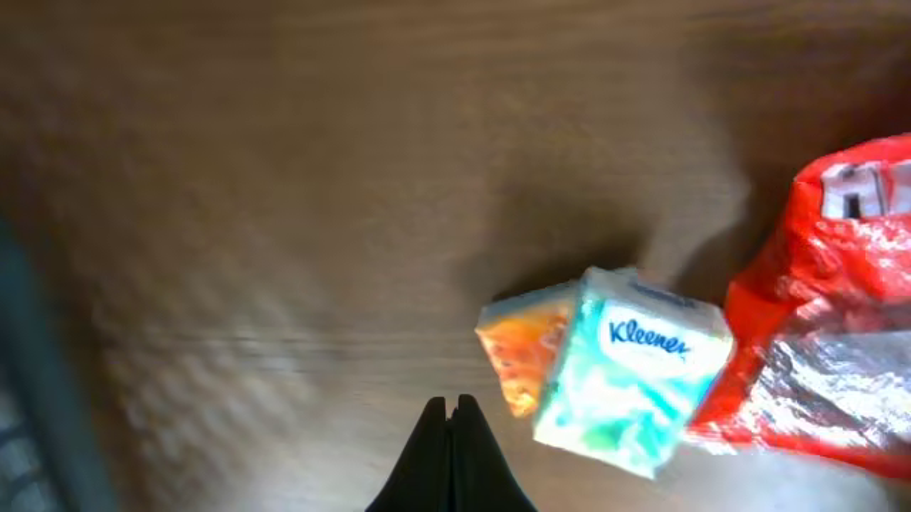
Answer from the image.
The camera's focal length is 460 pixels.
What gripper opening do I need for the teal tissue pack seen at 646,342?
0.053 m

